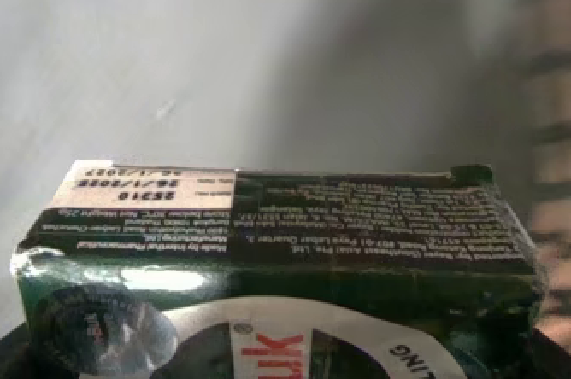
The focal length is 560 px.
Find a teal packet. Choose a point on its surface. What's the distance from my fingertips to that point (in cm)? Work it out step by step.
Where the fingertips would meet: at (256, 330), depth ≈ 9.5 cm
Teal packet: at (264, 304), depth ≈ 6.5 cm
Ahead = object depth − fingertip depth = 6.5 − 9.5 = -3.0 cm
Right of the fingertips ≈ 0.1 cm
Down from the fingertips ≈ -1.4 cm
Straight-line distance = √(ahead² + right² + down²) = √((-3.0)² + 0.1² + (-1.4)²) = 3.3 cm
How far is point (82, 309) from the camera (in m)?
0.067
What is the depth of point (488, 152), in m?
0.283
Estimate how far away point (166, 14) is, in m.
0.246
